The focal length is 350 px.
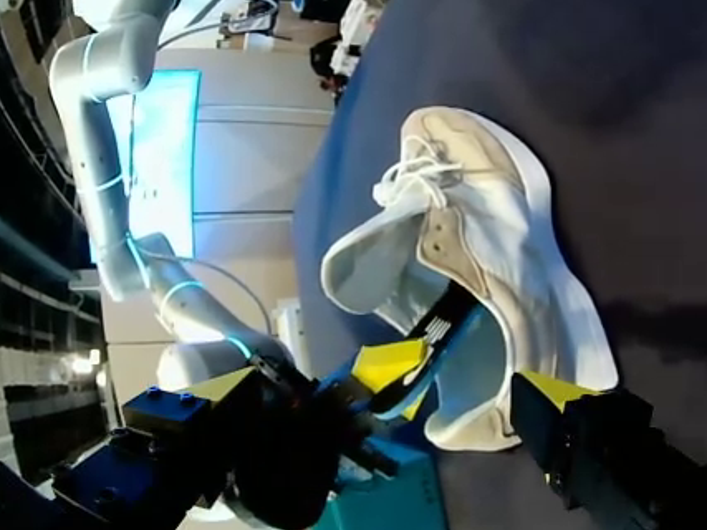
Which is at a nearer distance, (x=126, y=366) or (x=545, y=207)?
(x=545, y=207)

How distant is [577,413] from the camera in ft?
0.222

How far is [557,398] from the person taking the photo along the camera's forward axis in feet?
0.260

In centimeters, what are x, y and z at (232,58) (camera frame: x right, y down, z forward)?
(-107.0, -171.2, 247.1)

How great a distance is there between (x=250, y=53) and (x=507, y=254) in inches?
123.80

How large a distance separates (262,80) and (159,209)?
58.88 inches

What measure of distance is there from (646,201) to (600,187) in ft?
0.121

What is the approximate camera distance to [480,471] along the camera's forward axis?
1.006 ft

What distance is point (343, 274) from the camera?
21.1cm

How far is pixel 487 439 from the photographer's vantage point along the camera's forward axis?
16.2 centimetres

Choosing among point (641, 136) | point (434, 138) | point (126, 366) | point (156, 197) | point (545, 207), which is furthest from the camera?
point (126, 366)

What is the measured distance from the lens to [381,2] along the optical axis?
6.056 ft

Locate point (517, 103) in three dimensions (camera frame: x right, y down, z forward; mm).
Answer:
(132, -131, 241)

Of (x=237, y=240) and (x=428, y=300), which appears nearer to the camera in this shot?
(x=428, y=300)

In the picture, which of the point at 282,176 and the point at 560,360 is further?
the point at 282,176

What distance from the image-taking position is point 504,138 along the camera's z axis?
231mm

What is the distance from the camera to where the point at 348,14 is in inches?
81.38

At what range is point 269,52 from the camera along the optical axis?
8.506 ft

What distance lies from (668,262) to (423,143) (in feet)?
0.640

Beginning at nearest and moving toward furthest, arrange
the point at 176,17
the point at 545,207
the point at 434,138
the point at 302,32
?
the point at 545,207
the point at 434,138
the point at 176,17
the point at 302,32

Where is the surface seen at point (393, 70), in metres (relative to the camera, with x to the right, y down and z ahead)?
(0.051, -0.272, 0.435)

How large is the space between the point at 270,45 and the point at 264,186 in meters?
1.442

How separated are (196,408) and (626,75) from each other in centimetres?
26.4
